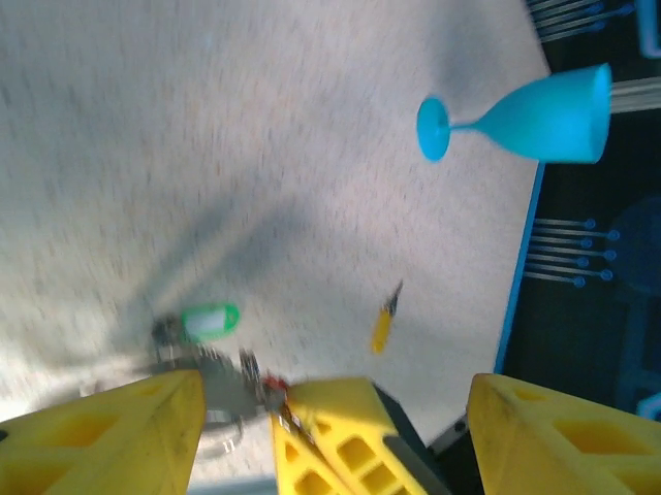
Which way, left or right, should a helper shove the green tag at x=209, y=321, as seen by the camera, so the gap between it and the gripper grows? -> Left
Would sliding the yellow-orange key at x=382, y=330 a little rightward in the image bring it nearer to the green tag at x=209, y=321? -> No
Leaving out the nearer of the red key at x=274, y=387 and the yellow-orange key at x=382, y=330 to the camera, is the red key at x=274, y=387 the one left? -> No
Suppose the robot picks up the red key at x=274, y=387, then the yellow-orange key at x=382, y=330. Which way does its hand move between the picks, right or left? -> Right
